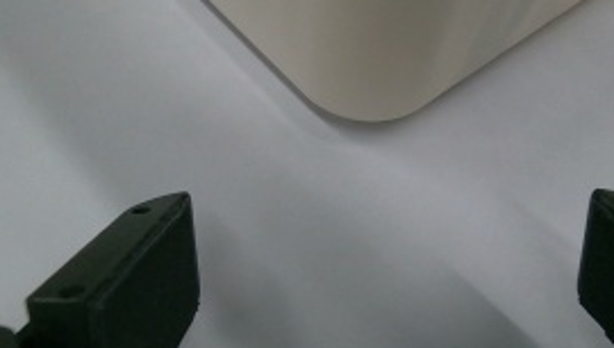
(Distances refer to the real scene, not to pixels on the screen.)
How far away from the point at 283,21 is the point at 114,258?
0.073m

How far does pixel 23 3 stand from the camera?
0.508 feet

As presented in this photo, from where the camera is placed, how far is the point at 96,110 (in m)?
0.137

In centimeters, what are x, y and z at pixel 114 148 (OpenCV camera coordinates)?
(-4.9, -0.6, 13.1)

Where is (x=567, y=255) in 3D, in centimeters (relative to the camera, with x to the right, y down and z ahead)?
(6.8, 2.1, 12.4)

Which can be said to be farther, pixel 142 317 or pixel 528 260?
pixel 528 260

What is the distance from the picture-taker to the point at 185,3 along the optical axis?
0.526 feet

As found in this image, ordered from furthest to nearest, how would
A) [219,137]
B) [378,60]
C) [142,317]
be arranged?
1. [219,137]
2. [378,60]
3. [142,317]

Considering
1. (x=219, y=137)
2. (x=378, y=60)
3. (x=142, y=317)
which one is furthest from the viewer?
(x=219, y=137)

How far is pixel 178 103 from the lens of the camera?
140 millimetres

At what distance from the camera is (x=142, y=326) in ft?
0.215

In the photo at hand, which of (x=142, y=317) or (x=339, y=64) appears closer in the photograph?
(x=142, y=317)

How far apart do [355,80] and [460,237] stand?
0.158ft

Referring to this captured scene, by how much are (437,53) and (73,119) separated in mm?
95

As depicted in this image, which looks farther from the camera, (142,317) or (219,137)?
(219,137)

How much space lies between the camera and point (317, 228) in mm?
123

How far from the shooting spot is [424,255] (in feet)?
0.398

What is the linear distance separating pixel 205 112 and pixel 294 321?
0.205ft

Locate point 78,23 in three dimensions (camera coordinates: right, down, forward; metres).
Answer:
(-0.067, -0.044, 0.152)

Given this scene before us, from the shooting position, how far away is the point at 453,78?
0.430 feet

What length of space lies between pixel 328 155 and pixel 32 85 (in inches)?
3.22

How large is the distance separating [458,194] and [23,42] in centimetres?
12.9

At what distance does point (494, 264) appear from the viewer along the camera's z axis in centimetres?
12.1
